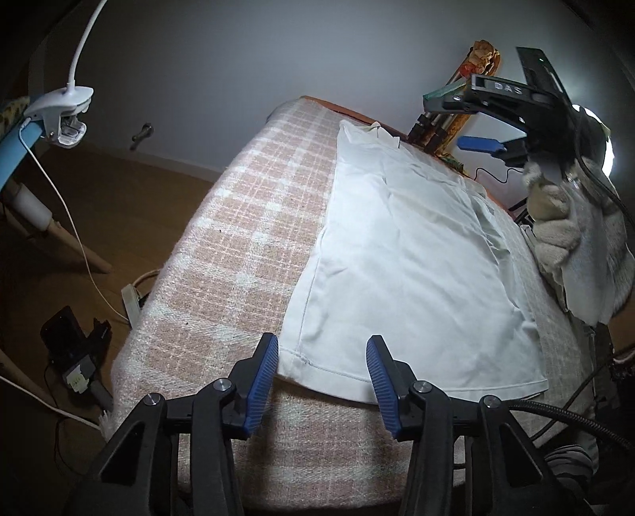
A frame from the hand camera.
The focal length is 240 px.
Question: The checked blanket located at 238,246 and the power strip located at 131,302: distance (m)?
Answer: Roughly 0.359 metres

Question: When you look at this picture and think about how far things are from the camera, which would you say is nearer, the power strip located at 131,302 or the surface at 425,293?
Answer: The surface at 425,293

Question: Need depth of the checked blanket located at 238,246 from the camera. Give it in m.
Answer: Roughly 0.172 metres

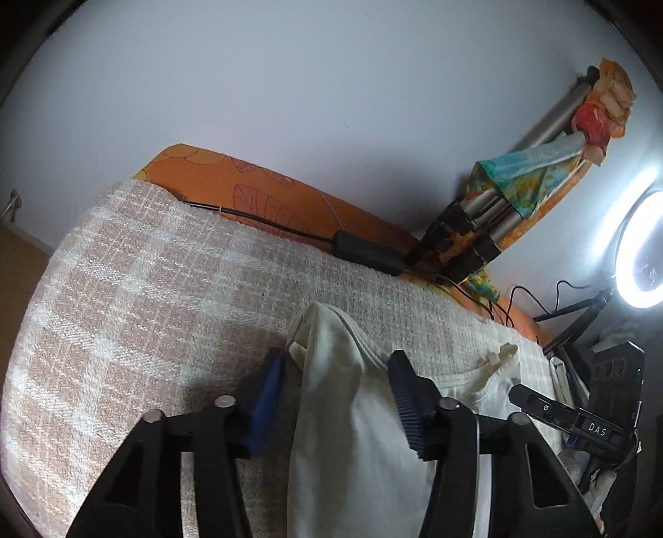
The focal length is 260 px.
Question: The surface at 286,395 and the surface at 516,166: distance (m)?
Answer: Roughly 0.208 metres

Question: When you look at this picture and think about how far things are from the camera, which would you say is nearer, the beige-and-white checked woven blanket located at 137,290 or the orange leaf-patterned sheet located at 216,178?
Answer: The beige-and-white checked woven blanket

Question: Need depth of the surface at 352,143 from the camera. Give it in m.
Answer: Roughly 0.201 metres

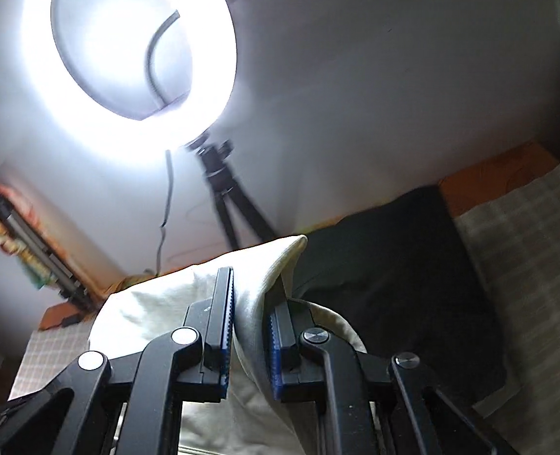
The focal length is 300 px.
Question: The surface at 499,178 and the surface at 110,386: distance (m)?
Answer: Roughly 0.499 metres

Question: When you look at this picture and think about how far things are from the camera, which would you say is nearer, the surface at 69,51 or the folded tripod located at 35,241?
Answer: The surface at 69,51

Question: Need depth of the surface at 377,265 from the camera. Give it in m.
Answer: Roughly 0.241 metres

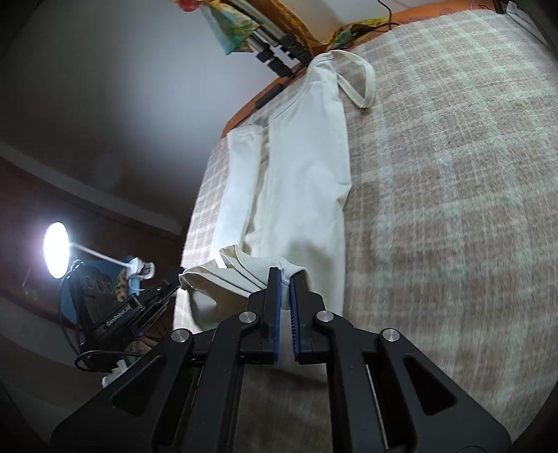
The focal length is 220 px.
Question: The surface at 207,147 and the surface at 191,98: distance (m)?
Answer: Roughly 0.217 metres

Question: When you look at this picture and think about how far things are from the camera, which would you say is nearer, the surface at 289,255 or the surface at 193,358?
Answer: The surface at 193,358

Question: Need depth of the surface at 191,98 from the camera. Give it in m.
Answer: Roughly 0.447 metres

